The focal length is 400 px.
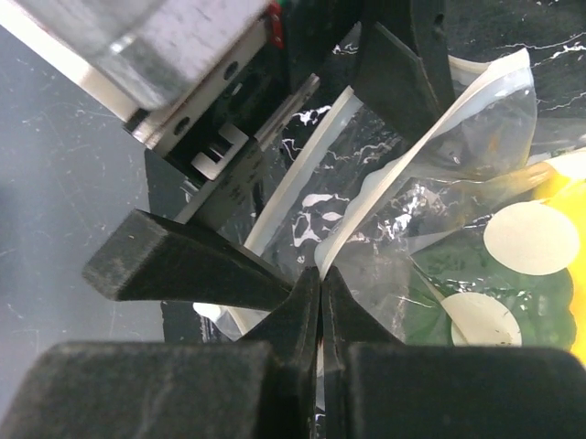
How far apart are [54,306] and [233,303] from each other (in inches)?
16.96

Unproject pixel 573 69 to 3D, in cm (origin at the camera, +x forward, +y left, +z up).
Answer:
(21.5, -16.2, 8.7)

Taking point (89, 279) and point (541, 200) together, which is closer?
point (89, 279)

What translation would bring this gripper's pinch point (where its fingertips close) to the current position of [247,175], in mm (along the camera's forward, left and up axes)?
(16, 23, 37)

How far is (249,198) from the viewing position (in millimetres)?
340

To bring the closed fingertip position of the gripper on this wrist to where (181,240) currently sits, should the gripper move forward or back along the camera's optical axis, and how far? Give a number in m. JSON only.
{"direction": "back", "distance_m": 0.044}

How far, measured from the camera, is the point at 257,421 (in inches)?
1.37

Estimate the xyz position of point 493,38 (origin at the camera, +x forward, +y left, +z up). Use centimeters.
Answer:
(23.6, -12.5, 11.2)

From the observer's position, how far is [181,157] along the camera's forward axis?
0.135 meters

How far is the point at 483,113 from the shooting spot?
142mm

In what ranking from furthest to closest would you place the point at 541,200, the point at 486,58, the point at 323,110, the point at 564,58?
the point at 323,110 > the point at 486,58 > the point at 564,58 > the point at 541,200

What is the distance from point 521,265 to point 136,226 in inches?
4.90

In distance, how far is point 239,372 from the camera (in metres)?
0.033

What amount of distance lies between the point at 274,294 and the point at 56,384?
11.5 cm

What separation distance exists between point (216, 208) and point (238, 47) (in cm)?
6.9

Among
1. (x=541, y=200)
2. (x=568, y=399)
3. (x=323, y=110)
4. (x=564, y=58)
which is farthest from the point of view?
(x=323, y=110)

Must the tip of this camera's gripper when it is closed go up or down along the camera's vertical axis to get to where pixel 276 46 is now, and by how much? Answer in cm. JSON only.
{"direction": "up", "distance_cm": 7.1}

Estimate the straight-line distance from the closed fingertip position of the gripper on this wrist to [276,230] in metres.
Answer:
0.173

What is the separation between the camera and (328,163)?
0.973 feet

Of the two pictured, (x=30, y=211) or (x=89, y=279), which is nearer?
(x=89, y=279)

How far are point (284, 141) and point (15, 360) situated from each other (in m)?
0.467

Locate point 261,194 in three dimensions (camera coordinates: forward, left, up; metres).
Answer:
(0.334, 0.025, 0.021)

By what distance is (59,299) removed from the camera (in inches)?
18.63

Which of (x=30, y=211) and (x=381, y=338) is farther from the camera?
(x=30, y=211)

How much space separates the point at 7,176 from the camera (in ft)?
1.712

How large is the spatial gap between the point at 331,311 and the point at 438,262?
0.069m

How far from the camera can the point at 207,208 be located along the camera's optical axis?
0.151 m
